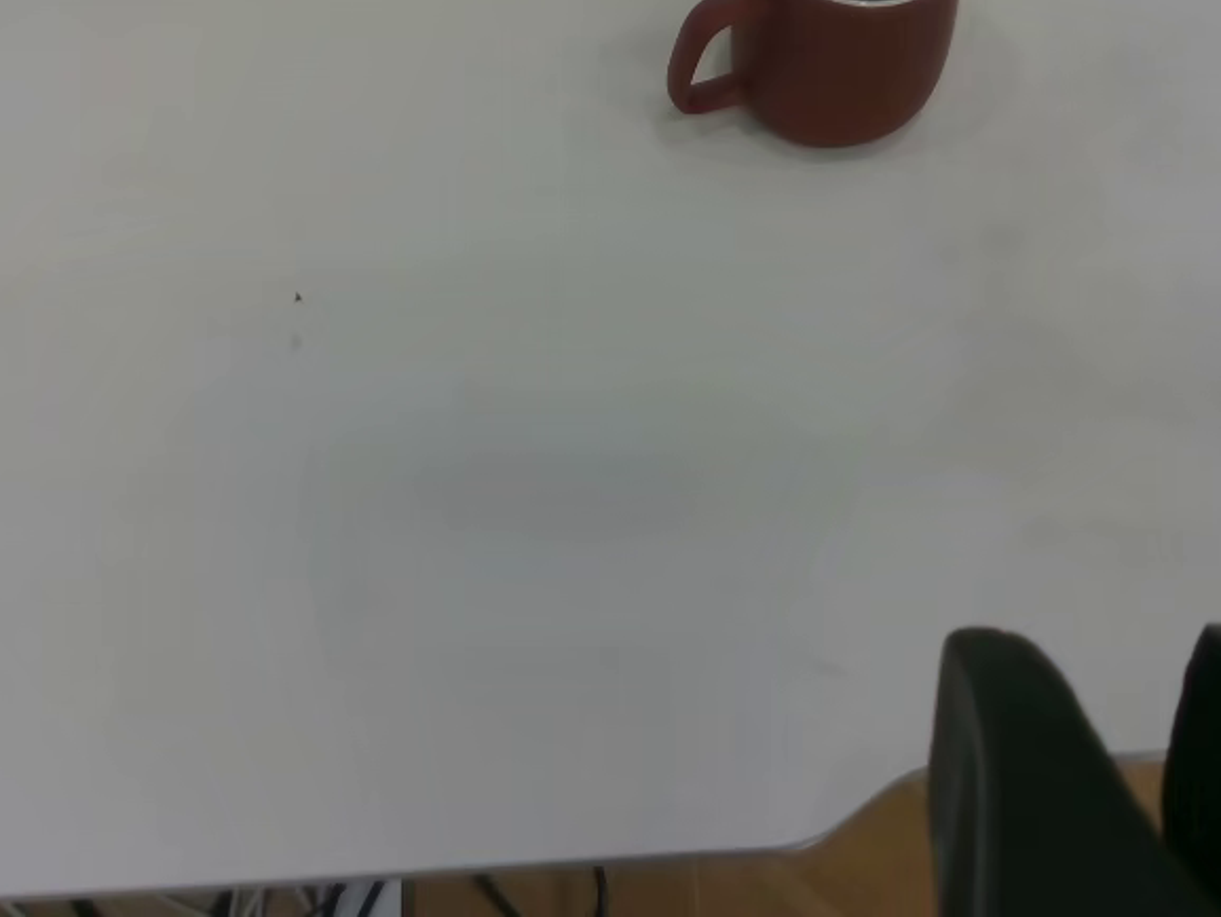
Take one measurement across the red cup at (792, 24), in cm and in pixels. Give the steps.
Actual span ≈ 11.0 cm
Opposite edges: (685, 24), (953, 24)
Apparent span = 953 − 685 = 268 px
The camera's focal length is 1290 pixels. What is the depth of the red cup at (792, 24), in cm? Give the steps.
Distance from the camera = focal length × actual span / apparent span = 1290 × 11.0 / 268 = 52.9 cm
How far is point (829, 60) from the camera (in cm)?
52.5
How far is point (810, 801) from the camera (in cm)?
45.1
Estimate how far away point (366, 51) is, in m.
0.599
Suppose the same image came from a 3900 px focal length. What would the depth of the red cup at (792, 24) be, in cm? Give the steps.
Distance from the camera = focal length × actual span / apparent span = 3900 × 11.0 / 268 = 160.1 cm
